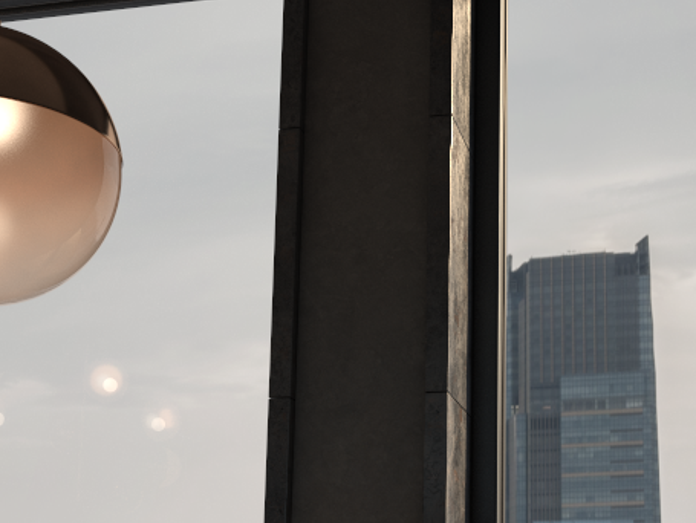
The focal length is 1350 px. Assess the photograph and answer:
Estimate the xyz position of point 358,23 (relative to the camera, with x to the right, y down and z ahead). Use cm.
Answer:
(3, -51, 306)

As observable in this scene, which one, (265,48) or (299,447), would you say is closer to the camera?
(299,447)

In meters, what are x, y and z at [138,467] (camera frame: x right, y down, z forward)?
(-0.49, 0.48, 3.17)

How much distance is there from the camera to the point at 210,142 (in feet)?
11.1

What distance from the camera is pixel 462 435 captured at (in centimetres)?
284

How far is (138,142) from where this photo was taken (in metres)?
3.44

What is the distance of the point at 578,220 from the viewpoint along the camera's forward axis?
10.1 ft

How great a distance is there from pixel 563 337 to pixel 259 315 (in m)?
0.72

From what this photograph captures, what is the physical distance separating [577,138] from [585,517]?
870 mm

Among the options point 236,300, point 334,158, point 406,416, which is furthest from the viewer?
point 236,300

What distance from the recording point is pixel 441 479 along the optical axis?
2656 millimetres

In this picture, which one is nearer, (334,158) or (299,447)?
(299,447)

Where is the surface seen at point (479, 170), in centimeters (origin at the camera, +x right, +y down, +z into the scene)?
(30, -20, 312)

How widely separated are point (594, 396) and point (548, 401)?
0.33 ft

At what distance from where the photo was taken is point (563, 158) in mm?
3121

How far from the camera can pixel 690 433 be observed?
9.33 feet

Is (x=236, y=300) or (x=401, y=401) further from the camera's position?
(x=236, y=300)

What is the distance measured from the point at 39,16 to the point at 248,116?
26.4 inches

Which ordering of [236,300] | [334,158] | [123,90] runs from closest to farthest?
[334,158]
[236,300]
[123,90]

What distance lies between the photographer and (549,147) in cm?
314

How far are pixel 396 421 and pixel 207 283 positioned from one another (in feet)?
2.39

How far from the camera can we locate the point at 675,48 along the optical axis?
3133 millimetres

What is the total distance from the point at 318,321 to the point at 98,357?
27.3 inches
